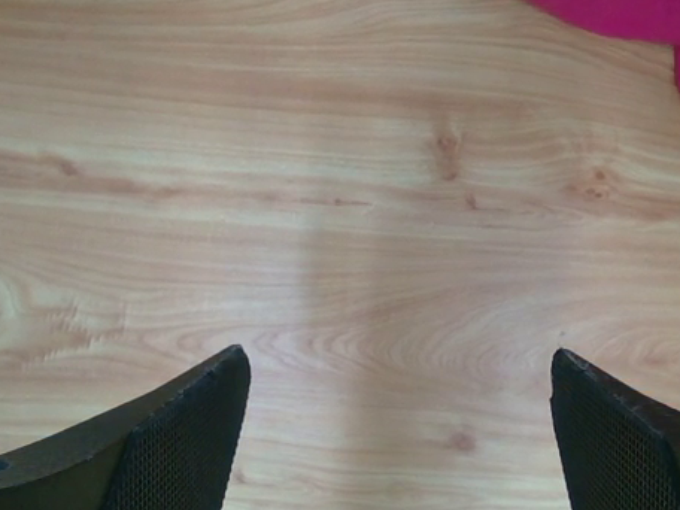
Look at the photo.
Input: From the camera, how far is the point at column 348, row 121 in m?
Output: 0.332 m
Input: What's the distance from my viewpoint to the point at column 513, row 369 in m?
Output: 0.333 m
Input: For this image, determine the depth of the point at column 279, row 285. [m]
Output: 0.335 m
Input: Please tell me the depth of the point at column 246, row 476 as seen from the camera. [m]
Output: 0.337 m
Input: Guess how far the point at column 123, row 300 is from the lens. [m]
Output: 0.337 m
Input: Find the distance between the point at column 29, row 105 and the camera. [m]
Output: 0.336 m
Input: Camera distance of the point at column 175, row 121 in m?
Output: 0.335 m
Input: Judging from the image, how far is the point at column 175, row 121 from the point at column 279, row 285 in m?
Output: 0.107 m
